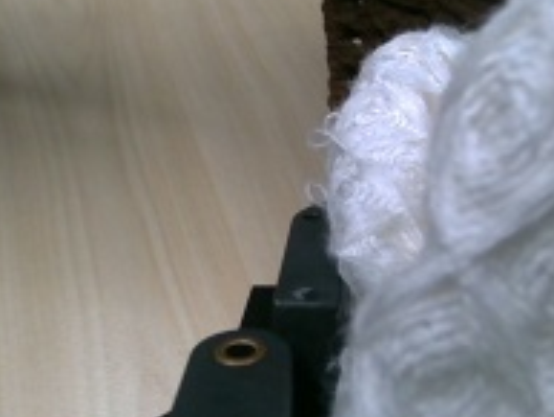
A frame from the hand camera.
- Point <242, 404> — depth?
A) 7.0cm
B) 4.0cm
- A) 7.0cm
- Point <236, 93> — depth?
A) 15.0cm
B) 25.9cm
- B) 25.9cm
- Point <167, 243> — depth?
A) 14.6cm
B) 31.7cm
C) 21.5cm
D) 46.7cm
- C) 21.5cm
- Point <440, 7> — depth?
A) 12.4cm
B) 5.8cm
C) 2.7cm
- A) 12.4cm
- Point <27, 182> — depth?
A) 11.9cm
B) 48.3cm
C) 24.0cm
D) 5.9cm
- C) 24.0cm
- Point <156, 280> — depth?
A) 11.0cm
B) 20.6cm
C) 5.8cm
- B) 20.6cm
